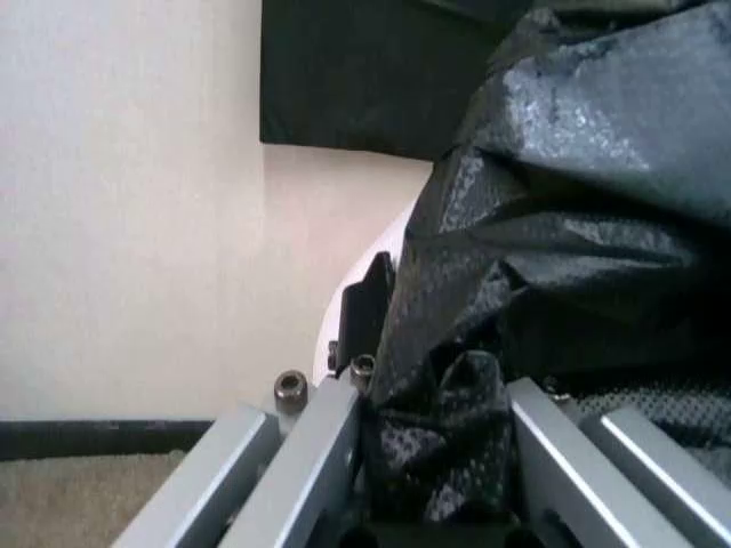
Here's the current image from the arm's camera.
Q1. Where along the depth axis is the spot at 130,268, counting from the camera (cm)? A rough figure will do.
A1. I'd estimate 43 centimetres.

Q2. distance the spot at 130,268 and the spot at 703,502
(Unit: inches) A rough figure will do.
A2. I get 20 inches.

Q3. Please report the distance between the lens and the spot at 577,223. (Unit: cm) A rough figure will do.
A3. Estimated at 9 centimetres.

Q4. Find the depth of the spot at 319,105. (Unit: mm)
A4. Around 356 millimetres.

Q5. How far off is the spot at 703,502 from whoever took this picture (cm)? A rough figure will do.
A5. Looks like 6 centimetres.

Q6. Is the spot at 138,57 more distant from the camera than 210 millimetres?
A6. Yes

